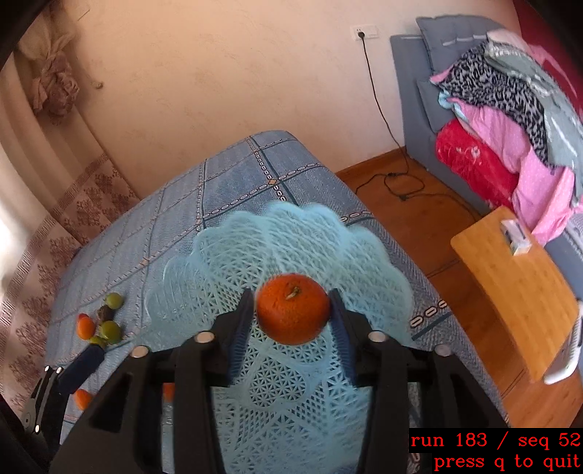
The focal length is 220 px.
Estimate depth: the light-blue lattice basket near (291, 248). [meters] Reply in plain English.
Depth: 0.197m.
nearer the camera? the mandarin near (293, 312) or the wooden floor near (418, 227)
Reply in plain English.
Going with the mandarin.
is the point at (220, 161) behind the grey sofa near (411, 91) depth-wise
no
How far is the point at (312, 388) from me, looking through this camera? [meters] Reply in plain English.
Maybe 0.136m.
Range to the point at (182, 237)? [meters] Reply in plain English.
The point at (182, 237) sits about 0.315m away.
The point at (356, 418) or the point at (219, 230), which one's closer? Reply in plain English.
Looks like the point at (356, 418).
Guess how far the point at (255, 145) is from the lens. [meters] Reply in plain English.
Estimated at 0.433m.
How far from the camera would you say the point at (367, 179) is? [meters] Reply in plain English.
It's about 1.359m away.
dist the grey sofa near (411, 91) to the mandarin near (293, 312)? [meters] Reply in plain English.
Straight line: 1.428m.
